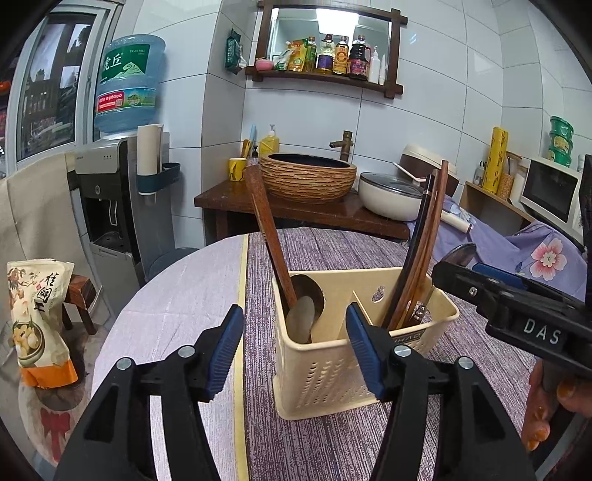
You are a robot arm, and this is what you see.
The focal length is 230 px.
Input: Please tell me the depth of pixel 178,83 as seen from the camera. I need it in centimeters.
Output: 61.7
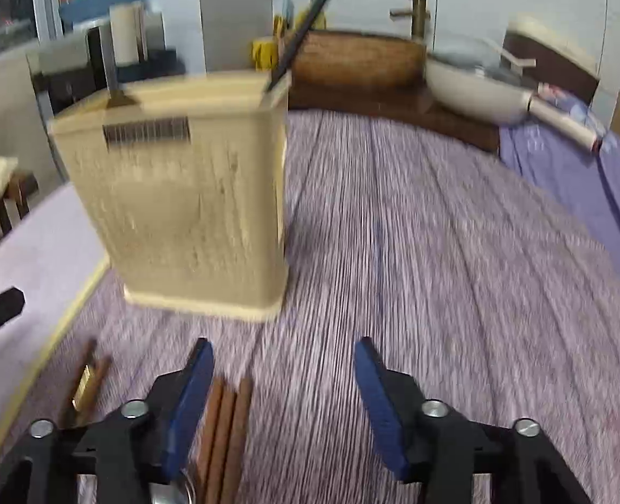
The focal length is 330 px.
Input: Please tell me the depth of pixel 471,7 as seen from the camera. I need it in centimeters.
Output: 75.2
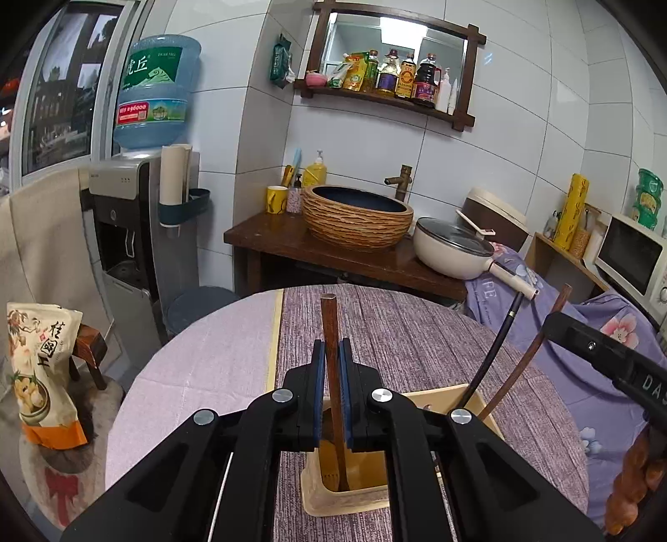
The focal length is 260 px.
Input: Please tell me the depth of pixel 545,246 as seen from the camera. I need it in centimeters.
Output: 95.4
